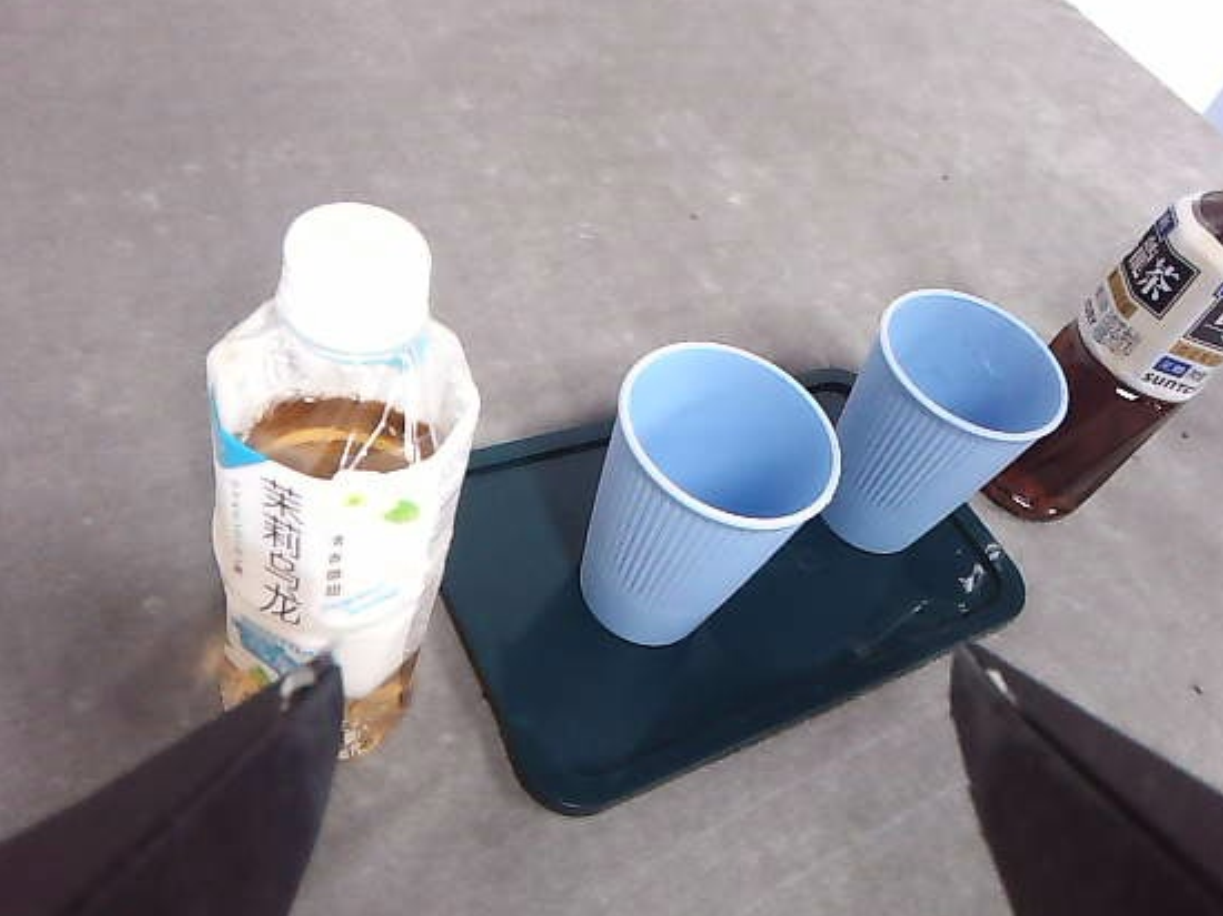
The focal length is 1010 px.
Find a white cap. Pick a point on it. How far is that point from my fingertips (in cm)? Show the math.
Where the fingertips would meet: at (658, 679), depth: about 12.3 cm
White cap: at (354, 285), depth: about 22.0 cm
Forward = object depth - fingertip depth = 22.0 - 12.3 = 9.7 cm
Right of the fingertips: about -6.6 cm
Down from the fingertips: about -6.3 cm
Distance = sqrt(forward^2 + right^2 + down^2) = sqrt(9.7^2 + (-6.6)^2 + (-6.3)^2) = 13.3 cm
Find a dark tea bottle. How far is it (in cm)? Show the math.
Location: (1219, 263)
Opposite edges: (1101, 281), (1204, 382)
Apparent span = sqrt((1204 - 1101)^2 + (382 - 281)^2) = 144 px
Physical span: about 6.5 cm
Depth = focal length * physical span / apparent span = 1010 * 6.5 / 144 = 45.6 cm
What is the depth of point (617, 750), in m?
0.386
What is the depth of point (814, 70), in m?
0.775
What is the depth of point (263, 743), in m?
0.100
